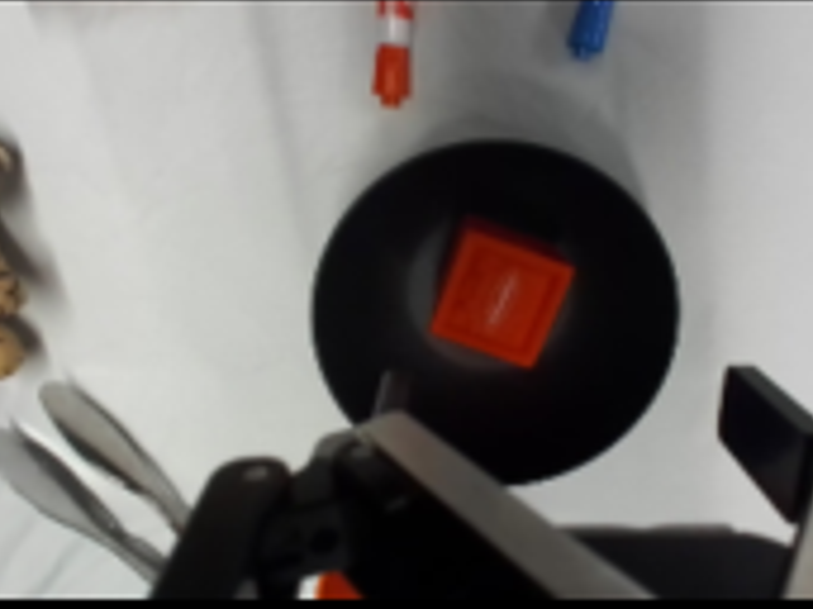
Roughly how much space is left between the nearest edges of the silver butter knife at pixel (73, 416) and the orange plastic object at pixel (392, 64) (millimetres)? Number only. 250
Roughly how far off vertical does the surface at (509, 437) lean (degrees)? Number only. 28
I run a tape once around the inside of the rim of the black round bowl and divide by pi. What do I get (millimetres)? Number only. 168
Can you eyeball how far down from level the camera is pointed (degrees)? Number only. 73
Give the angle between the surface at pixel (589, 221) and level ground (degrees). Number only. 61
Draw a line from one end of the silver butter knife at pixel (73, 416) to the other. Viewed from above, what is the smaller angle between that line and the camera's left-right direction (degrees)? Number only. 54
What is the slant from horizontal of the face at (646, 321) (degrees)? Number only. 64
